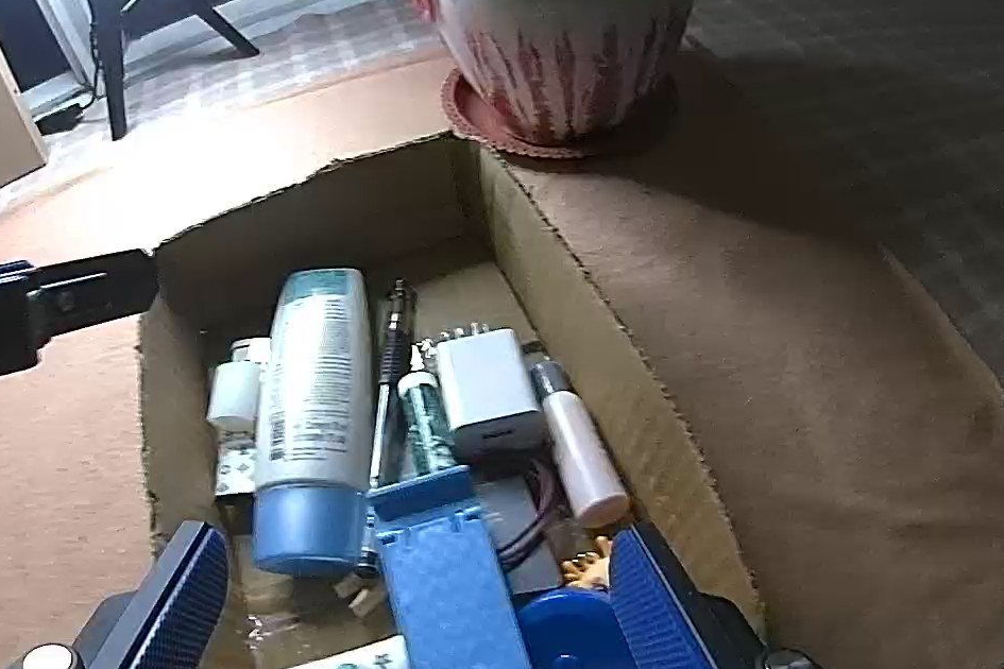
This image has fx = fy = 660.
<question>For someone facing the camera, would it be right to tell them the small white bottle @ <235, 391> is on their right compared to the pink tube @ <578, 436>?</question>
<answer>yes</answer>
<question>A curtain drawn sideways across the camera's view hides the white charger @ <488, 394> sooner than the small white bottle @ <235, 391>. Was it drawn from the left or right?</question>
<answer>right</answer>
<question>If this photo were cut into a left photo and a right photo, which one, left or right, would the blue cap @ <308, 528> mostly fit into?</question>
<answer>left</answer>
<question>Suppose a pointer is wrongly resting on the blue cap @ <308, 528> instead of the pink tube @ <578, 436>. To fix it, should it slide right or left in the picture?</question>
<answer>right</answer>
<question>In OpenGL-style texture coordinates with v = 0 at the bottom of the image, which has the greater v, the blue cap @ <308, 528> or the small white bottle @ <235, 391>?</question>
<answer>the small white bottle</answer>
